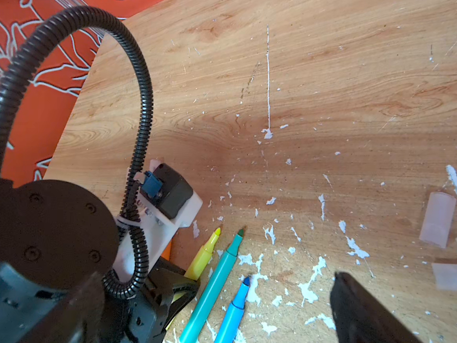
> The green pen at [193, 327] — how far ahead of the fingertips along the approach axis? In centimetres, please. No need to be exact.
10 centimetres
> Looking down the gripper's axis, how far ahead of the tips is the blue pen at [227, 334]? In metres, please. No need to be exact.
0.08 metres
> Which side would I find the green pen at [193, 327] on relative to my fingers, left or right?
left
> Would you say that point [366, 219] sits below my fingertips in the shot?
no
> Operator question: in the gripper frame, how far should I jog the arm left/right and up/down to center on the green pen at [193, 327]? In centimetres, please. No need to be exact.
left: 3 centimetres and down: 19 centimetres
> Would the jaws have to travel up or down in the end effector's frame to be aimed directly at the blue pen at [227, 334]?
down
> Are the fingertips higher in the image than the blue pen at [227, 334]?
yes
